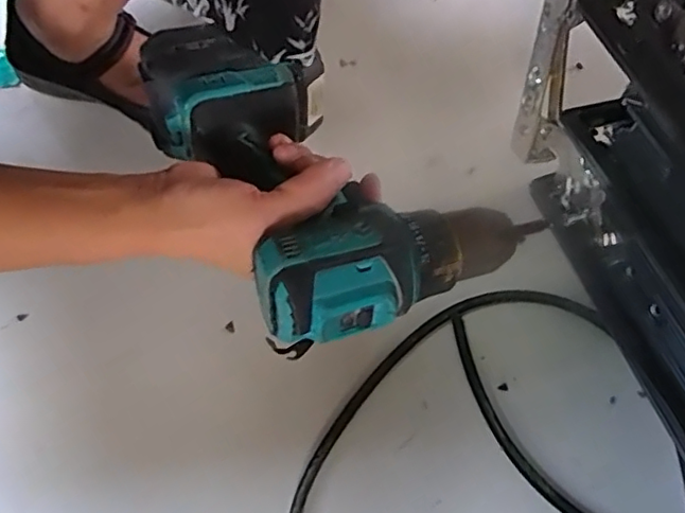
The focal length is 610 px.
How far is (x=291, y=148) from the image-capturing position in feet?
1.15

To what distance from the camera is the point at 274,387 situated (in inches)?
16.82

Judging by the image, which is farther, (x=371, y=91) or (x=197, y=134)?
(x=371, y=91)

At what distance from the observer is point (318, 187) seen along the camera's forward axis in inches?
12.73

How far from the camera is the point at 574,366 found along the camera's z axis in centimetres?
43.9

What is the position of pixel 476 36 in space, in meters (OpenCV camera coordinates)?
(0.140, -0.230, 0.637)

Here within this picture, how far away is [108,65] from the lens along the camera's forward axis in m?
0.51

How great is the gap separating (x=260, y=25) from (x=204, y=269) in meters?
0.19

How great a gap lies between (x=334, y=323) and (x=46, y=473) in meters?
0.24

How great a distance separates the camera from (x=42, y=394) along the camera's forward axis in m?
0.42

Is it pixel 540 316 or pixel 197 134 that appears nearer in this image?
pixel 197 134

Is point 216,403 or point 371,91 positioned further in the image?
point 371,91

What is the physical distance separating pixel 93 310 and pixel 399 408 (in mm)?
235

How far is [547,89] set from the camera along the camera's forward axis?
0.37 metres

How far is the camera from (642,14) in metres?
0.27

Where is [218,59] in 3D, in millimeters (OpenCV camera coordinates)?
(-80, -127, 393)

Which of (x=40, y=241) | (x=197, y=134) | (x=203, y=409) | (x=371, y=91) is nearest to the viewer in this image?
(x=40, y=241)

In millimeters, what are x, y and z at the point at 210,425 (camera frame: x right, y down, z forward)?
(-91, 116, 418)

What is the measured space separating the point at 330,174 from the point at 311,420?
0.18 meters

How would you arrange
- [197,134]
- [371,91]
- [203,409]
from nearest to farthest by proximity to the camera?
[197,134] → [203,409] → [371,91]

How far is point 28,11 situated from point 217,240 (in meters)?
0.31

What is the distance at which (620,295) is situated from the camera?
0.35 metres

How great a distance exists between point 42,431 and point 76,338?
67mm
